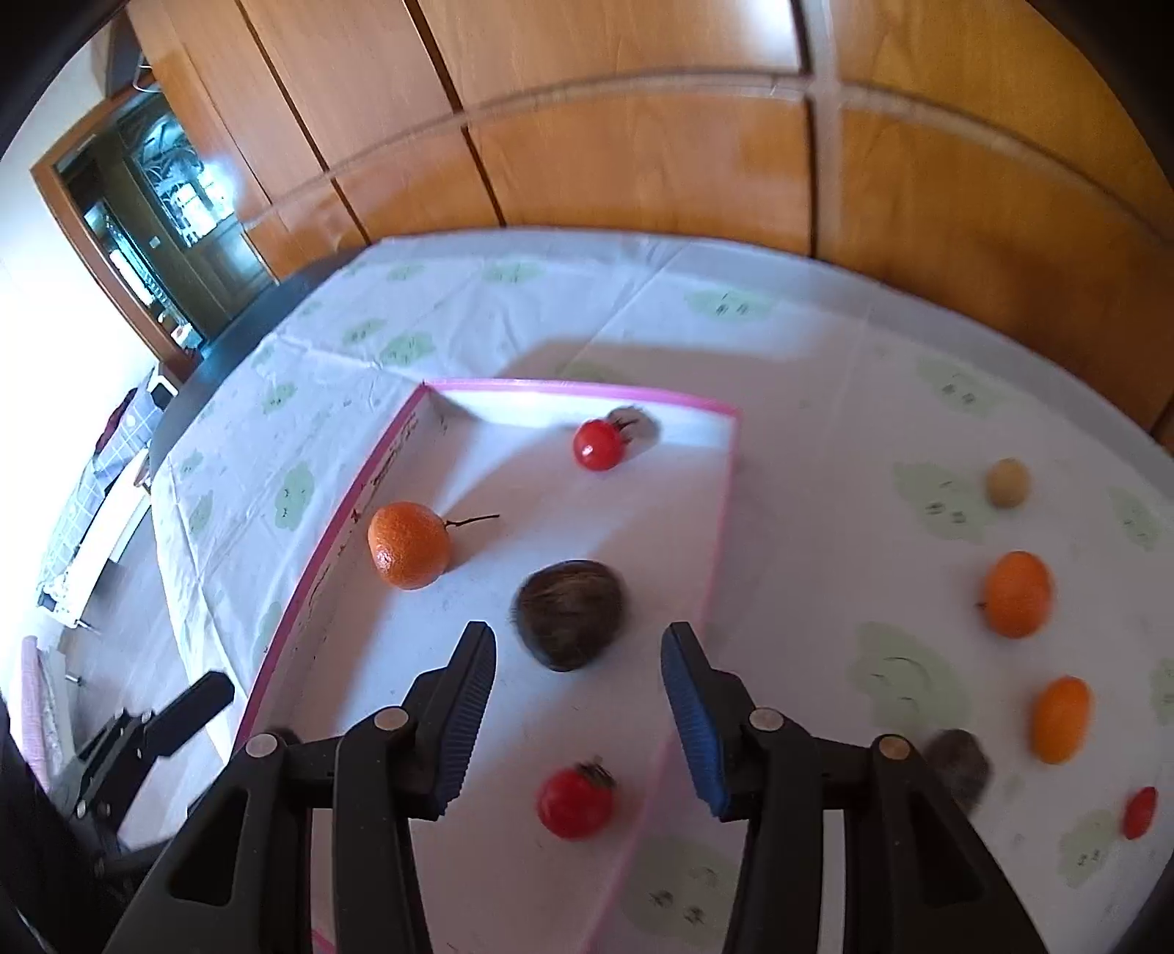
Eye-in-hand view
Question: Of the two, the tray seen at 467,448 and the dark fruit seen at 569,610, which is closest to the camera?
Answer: dark fruit

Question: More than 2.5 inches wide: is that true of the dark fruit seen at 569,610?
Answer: No

